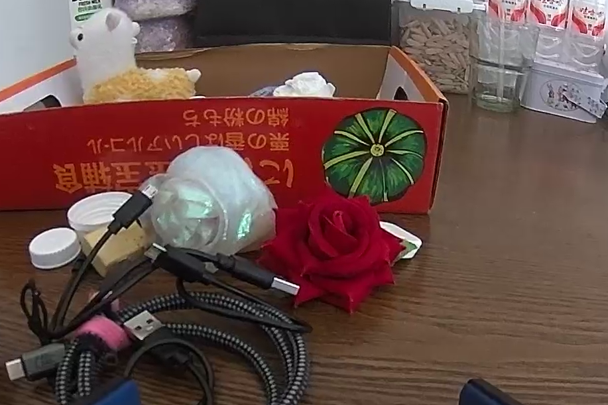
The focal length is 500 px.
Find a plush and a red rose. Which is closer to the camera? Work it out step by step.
Plush: pixel (110, 75), depth ≈ 39.5 cm
Red rose: pixel (331, 245), depth ≈ 21.0 cm
Depths: 21.0 < 39.5
Closer: red rose
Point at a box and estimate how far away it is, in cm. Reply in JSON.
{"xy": [29, 146], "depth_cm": 27.2}
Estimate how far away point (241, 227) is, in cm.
21.4
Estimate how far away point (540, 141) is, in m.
0.442
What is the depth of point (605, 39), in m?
0.542
